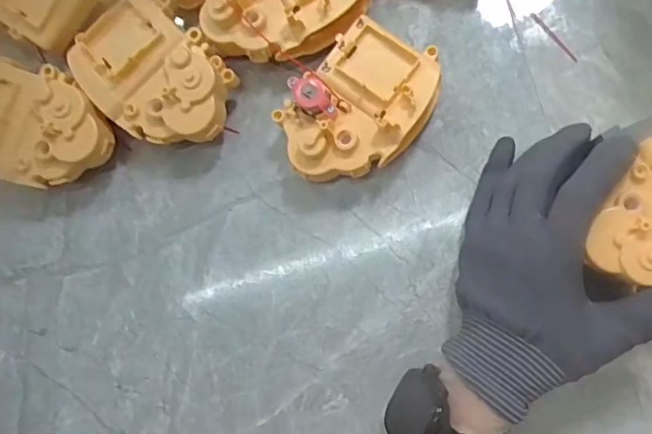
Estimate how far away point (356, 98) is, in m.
0.296
